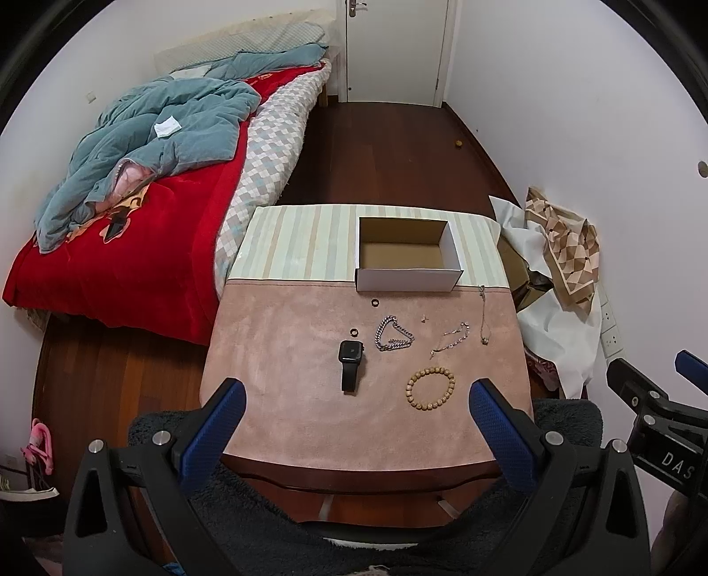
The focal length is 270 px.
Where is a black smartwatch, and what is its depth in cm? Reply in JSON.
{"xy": [350, 348], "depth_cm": 39.1}
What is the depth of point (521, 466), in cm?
6.3
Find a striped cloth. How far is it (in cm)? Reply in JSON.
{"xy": [288, 243], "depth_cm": 54.5}
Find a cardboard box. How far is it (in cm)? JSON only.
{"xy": [402, 254], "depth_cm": 53.1}
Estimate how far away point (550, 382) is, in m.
0.770
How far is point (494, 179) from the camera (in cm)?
139.4
